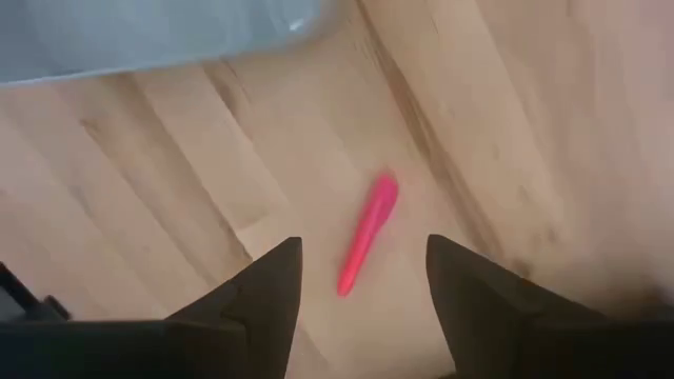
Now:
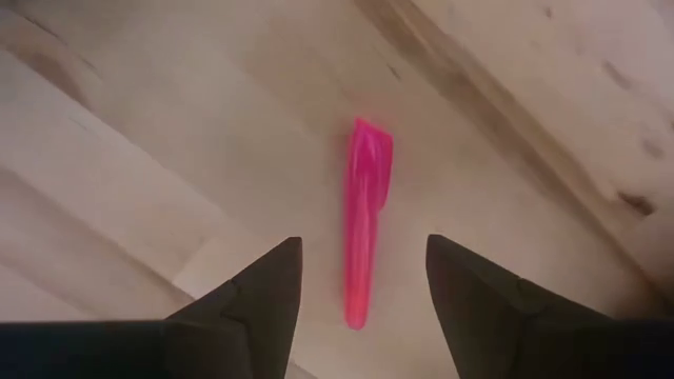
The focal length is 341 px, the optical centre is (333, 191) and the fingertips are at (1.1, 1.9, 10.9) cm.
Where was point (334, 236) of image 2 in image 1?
[346, 231]
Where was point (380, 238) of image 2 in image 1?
[376, 243]
